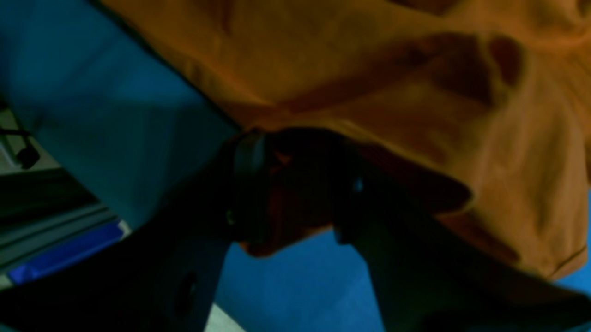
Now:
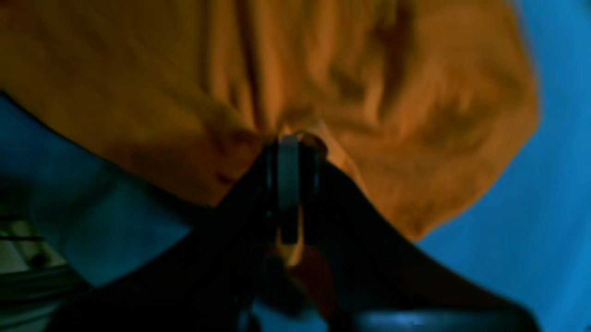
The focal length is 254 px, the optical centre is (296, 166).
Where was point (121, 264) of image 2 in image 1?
[152, 190]
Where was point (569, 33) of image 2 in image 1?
out of view
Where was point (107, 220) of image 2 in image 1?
[130, 123]
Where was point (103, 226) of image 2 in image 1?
[124, 131]
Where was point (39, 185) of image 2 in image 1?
[18, 50]
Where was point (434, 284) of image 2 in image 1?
on the gripper
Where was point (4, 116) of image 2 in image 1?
out of view
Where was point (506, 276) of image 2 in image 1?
out of view
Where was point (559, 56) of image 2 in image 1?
out of view
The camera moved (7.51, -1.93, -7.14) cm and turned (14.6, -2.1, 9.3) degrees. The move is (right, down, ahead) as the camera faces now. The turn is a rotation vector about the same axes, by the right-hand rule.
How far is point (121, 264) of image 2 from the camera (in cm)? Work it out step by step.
Same point in image 1: (152, 190)
Lens distortion: small
Corrected for the turn = (152, 190) rotated by (-14.6, 2.1, -9.3) degrees = (166, 281)
Shift in x = 166 - 121 = 45 px
Pixels from centre = 166 - 296 = -130 px
Depth = (focal length × move right - pixels from centre × move ahead) / shift = (254 × 7.51 - (-130) × (-7.14)) / 45 = (1907.54 - 928.2) / 45 = 979.34 / 45 = 21.8 cm
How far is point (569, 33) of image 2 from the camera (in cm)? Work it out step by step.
Same point in image 1: out of view, so can't triangulate
Depth ≈ 23.5 cm
